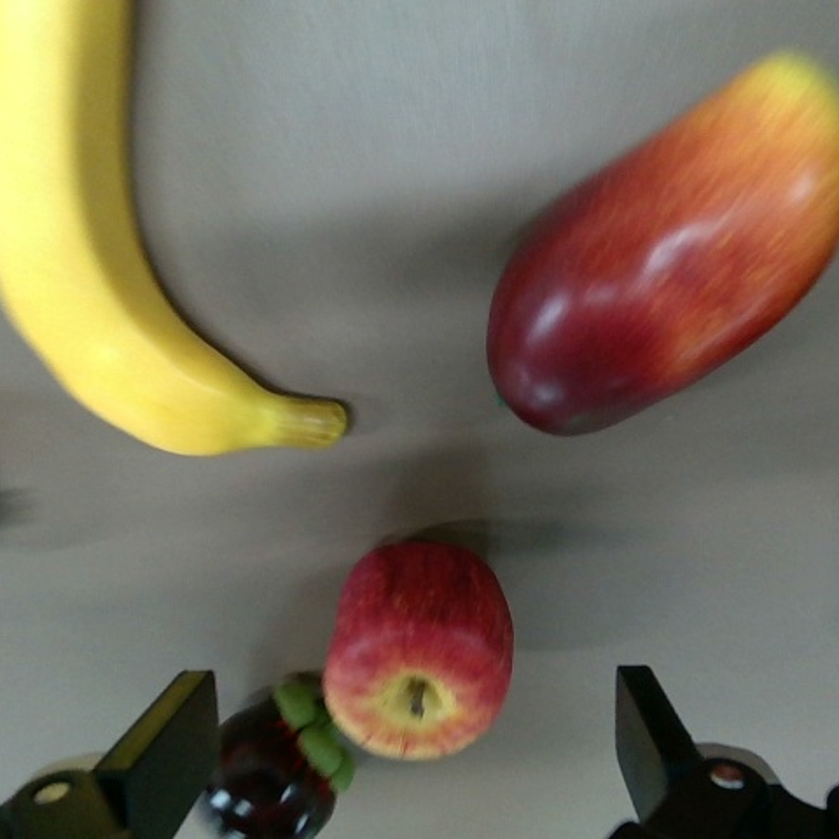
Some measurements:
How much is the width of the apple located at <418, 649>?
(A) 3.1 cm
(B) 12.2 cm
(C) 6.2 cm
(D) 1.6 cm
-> (C)
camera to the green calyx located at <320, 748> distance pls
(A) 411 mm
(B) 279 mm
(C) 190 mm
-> (B)
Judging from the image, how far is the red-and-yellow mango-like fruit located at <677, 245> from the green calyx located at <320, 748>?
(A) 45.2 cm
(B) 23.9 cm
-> (B)
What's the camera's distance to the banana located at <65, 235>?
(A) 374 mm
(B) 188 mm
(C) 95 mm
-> (B)
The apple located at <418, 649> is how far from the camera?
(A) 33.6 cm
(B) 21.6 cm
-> (B)
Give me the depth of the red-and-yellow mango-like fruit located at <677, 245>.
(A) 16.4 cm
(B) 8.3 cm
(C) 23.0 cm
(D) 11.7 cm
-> (A)
